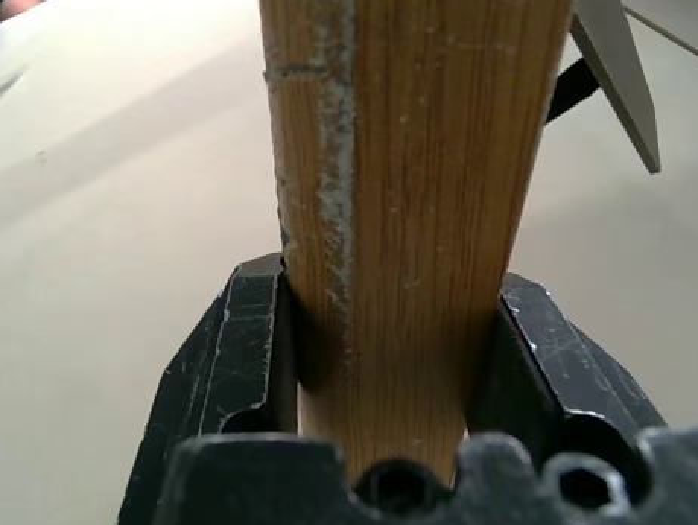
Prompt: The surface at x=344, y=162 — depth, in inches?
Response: 2.6 in from the camera.

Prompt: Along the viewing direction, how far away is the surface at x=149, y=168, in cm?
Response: 32.4 cm from the camera.

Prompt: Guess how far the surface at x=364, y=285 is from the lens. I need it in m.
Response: Looks like 0.074 m.

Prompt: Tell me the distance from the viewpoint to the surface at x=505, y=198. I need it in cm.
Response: Roughly 7.0 cm.

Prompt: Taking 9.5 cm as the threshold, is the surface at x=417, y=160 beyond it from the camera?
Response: no

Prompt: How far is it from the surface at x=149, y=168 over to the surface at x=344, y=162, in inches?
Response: Just about 11.2 in.

